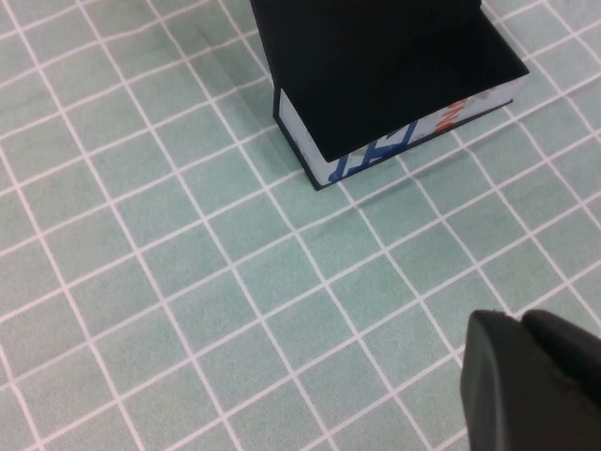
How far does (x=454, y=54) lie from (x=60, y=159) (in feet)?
0.88

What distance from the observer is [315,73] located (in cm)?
36.0

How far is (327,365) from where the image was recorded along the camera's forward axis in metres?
0.34

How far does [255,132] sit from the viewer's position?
0.39 meters

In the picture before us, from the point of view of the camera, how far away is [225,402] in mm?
325

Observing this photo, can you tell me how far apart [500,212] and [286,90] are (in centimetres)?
16.0

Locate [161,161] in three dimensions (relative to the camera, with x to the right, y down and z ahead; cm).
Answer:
(-8.9, -4.9, 37.8)

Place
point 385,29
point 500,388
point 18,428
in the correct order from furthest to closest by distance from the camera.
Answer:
1. point 385,29
2. point 18,428
3. point 500,388

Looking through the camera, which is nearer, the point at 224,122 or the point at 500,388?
the point at 500,388

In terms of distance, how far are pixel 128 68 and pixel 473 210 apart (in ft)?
0.84

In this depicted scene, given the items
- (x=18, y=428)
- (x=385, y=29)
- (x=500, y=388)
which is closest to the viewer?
(x=500, y=388)

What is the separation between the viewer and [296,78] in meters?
0.36

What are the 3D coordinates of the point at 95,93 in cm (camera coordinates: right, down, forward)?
(-13.9, -9.7, 39.4)

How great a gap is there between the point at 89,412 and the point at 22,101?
21.5 centimetres

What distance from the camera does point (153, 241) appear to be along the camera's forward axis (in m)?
0.36

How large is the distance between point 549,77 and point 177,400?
33.8cm

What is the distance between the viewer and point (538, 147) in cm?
39.2

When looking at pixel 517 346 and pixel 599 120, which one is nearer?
pixel 517 346

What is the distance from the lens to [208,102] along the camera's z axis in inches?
15.56

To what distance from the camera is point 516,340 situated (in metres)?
0.10

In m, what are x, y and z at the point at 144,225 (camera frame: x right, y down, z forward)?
(-0.097, -0.006, 0.361)

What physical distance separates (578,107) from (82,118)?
1.134 ft

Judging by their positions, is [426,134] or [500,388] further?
[426,134]
